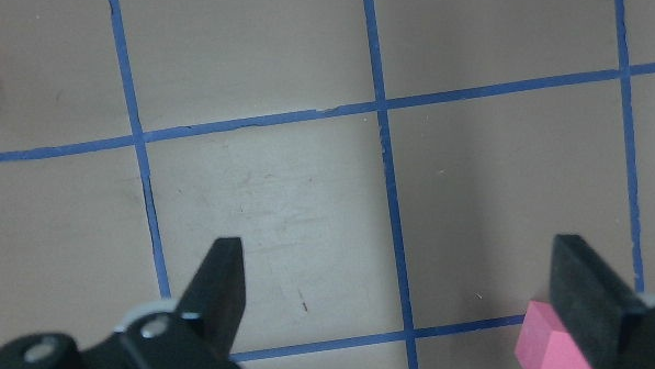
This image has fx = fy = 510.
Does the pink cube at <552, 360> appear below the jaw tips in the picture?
yes
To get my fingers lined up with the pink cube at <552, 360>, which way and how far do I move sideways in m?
right 0.156 metres
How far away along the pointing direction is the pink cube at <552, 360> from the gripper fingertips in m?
roughly 0.263 metres
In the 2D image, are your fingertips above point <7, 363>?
yes
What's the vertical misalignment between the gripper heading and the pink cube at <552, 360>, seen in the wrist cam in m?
down 0.234 metres
